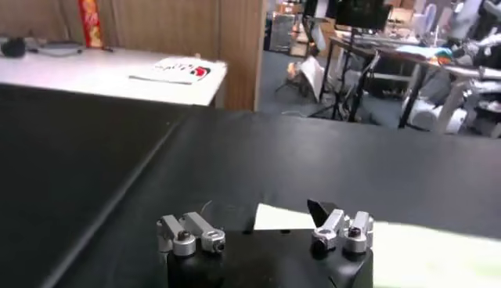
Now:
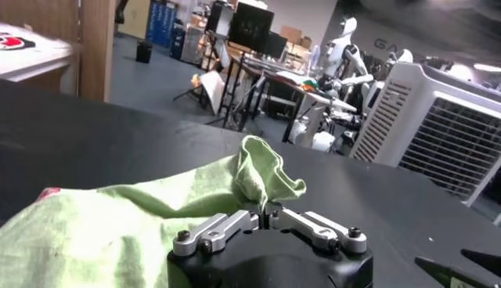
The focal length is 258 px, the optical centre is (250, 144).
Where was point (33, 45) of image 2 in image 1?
[209, 70]
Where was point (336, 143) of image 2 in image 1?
[467, 119]
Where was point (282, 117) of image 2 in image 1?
[389, 95]
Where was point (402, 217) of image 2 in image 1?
out of view
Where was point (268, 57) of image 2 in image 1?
[370, 31]
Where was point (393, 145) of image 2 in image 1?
out of view
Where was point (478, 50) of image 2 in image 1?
out of view
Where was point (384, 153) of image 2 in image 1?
out of view
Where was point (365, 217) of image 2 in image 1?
out of view
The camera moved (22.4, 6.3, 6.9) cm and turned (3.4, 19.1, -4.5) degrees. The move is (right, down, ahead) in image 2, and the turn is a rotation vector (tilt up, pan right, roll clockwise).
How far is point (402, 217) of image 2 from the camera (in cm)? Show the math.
Same point in image 1: out of view, so can't triangulate
Depth by eye ≈ 50.8 cm
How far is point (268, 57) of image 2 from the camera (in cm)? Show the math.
Same point in image 1: (370, 31)
Lens distortion: small
Without the rotation = (370, 31) rotated by (-3.4, -19.1, 4.5) degrees = (282, 64)
Parallax in x = 282 - 268 = 14 px
Pixels from centre = 282 - 250 = 32 px
Depth = (focal length · move right - pixels from centre · move ahead) / parallax = (258 · 22.4 - 32 · 6.9) / 14 = (5779.2 - 220.8) / 14 = 5558.4 / 14 = 397.0 cm
